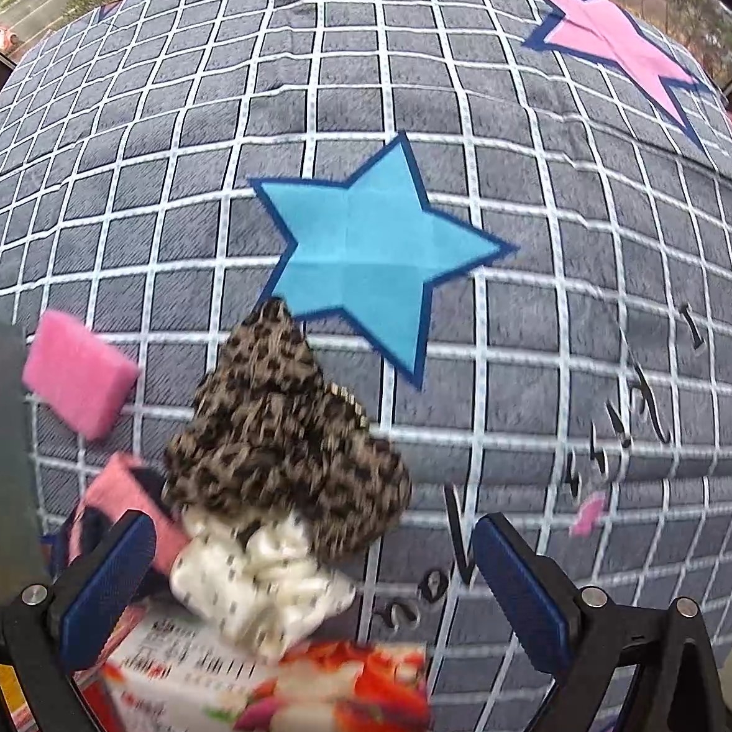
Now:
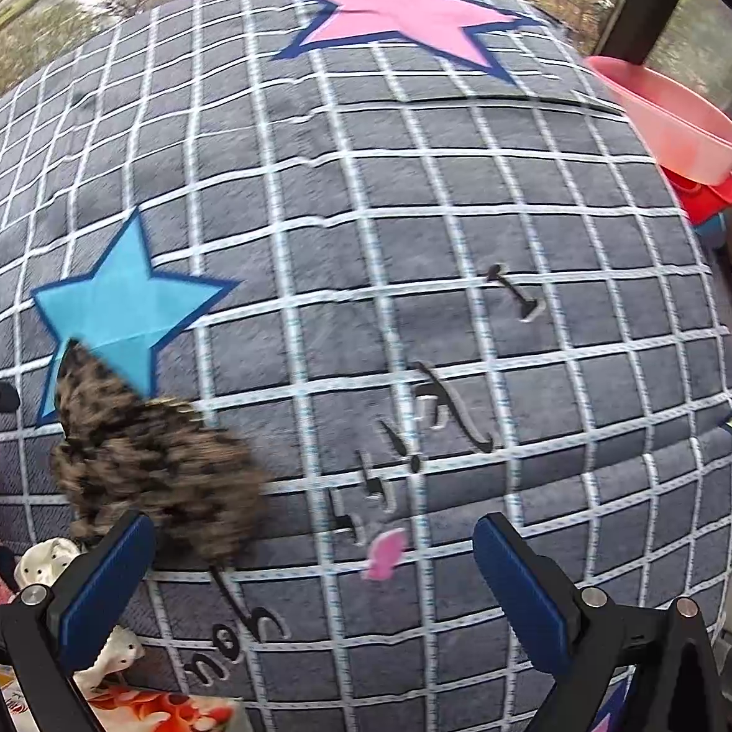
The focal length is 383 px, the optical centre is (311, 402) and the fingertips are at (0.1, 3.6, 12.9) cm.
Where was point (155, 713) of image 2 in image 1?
[346, 663]
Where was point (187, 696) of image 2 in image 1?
[371, 643]
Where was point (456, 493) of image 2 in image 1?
[641, 473]
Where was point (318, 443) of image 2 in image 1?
[570, 410]
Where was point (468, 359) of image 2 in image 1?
[663, 371]
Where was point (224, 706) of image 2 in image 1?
[415, 653]
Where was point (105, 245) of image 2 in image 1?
[363, 160]
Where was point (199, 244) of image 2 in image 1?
[476, 197]
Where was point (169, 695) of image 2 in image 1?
[349, 643]
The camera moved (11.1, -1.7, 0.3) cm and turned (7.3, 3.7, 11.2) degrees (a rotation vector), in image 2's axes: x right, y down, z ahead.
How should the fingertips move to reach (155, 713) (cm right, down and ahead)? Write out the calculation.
Same point in image 1: (346, 663)
Lens distortion: too large to triangulate
Estimated depth ≈ 13.3 cm
Right of the camera ≈ -7.9 cm
Down from the camera ≈ 15.6 cm
From the fingertips = (right, down, depth) - fingertips = (-7.9, 15.6, 13.3) - (0.1, 3.6, 12.9) = (-8.0, 12.0, 0.4) cm
Between the fingers? no
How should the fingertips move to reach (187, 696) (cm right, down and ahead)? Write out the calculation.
Same point in image 1: (371, 643)
Lens distortion: too large to triangulate
Estimated depth ≈ 15.3 cm
Right of the camera ≈ -6.7 cm
Down from the camera ≈ 15.8 cm
From the fingertips = (right, down, depth) - fingertips = (-6.7, 15.8, 15.3) - (0.1, 3.6, 12.9) = (-6.8, 12.2, 2.4) cm
Between the fingers? no
